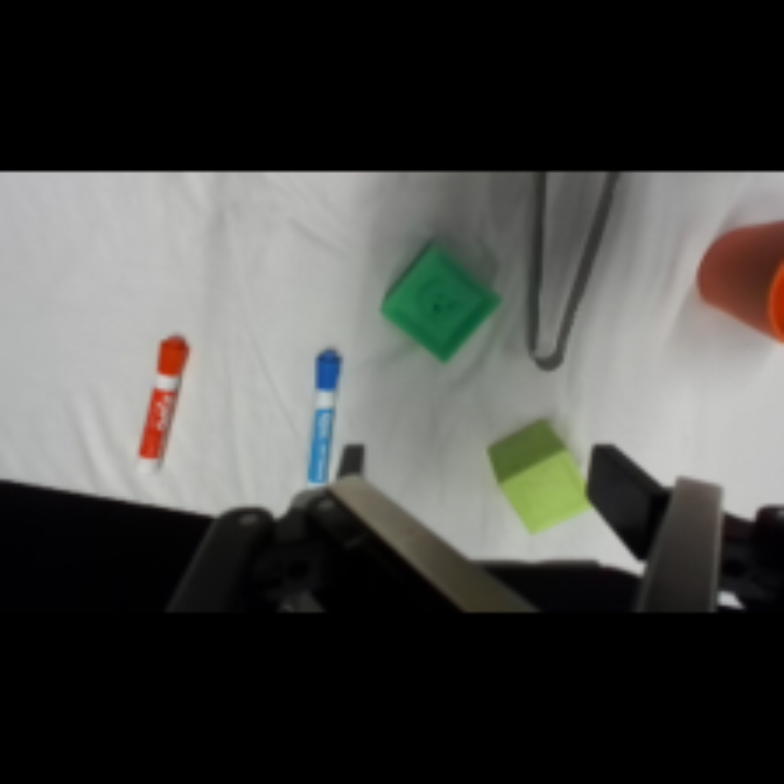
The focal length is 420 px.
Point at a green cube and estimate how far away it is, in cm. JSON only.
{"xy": [435, 299], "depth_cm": 27.1}
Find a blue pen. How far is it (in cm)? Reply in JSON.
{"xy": [327, 365], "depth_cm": 32.4}
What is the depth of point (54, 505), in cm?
38.5
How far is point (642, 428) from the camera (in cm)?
35.2
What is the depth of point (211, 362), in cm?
33.9
